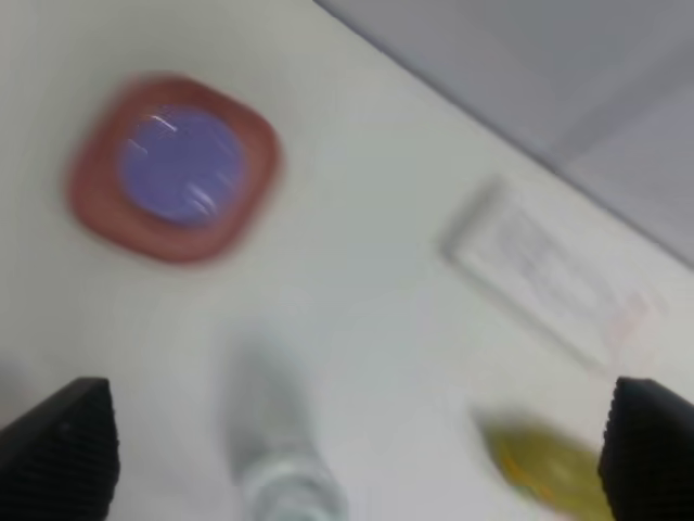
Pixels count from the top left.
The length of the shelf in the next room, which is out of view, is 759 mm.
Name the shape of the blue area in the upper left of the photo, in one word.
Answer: Round
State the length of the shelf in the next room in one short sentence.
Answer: The shelf in the next room is 759 mm long.
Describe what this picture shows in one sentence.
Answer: A blurry view of a pale surface holding a reddish rounded-square object with a blue centre, a whitish box-like item, a clear bottle-like object and a yellow-green item, with two dark gripper tips at the lower edges.
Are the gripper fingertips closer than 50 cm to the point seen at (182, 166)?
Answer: yes
